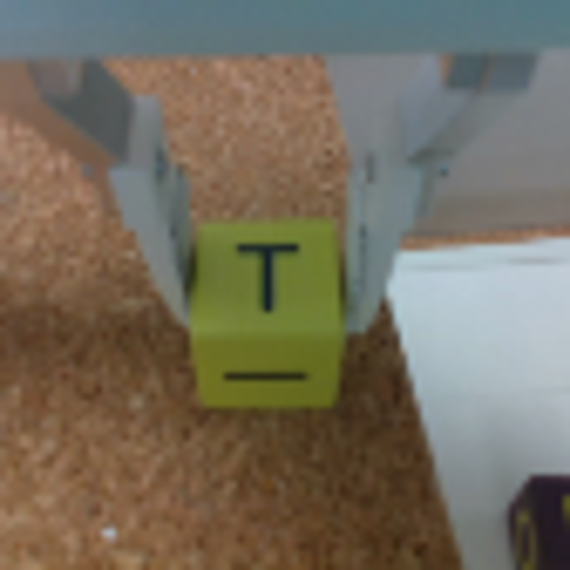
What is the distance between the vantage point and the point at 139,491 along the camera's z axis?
167 mm

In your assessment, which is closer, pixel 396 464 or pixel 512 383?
pixel 396 464

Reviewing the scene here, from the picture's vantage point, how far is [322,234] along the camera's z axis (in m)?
0.172

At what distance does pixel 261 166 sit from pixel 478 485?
0.154 m

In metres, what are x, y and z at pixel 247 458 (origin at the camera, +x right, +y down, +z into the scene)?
(-0.011, 0.042, 0.173)

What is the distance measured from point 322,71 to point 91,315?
0.131 meters

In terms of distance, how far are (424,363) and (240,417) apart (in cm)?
15.7

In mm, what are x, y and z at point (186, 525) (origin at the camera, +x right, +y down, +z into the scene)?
(-24, 55, 163)

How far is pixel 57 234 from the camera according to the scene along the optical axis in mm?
216

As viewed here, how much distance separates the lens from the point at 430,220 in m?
0.492

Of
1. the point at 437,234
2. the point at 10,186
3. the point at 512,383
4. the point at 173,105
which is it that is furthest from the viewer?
the point at 437,234

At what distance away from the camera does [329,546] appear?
0.529ft

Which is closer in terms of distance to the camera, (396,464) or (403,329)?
(396,464)

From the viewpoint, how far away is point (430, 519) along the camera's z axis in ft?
0.543

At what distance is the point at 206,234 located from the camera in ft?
0.565

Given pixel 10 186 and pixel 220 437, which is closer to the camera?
pixel 220 437

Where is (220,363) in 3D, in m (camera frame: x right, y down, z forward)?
(-0.016, 0.018, 0.165)

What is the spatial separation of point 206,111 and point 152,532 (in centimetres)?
14.8

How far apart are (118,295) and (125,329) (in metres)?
0.012

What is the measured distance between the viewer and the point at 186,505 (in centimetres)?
16.5

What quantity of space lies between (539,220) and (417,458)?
1.162 feet

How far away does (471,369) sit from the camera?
31.7cm

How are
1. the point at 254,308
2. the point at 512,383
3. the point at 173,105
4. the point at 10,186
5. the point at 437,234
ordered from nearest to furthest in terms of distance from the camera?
the point at 254,308 < the point at 10,186 < the point at 173,105 < the point at 512,383 < the point at 437,234
